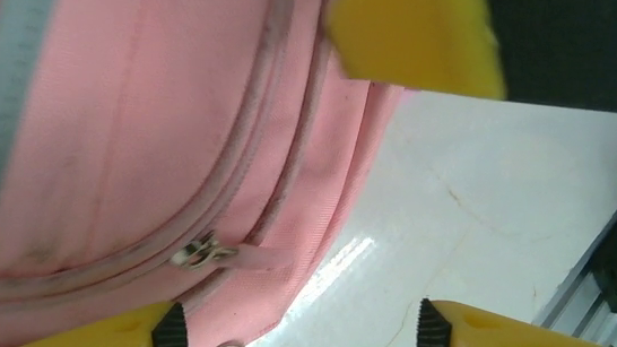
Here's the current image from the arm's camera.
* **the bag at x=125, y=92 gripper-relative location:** left: 4 centimeters / up: 4 centimeters / forward: 4 centimeters
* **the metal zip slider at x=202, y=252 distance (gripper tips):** 4 centimeters
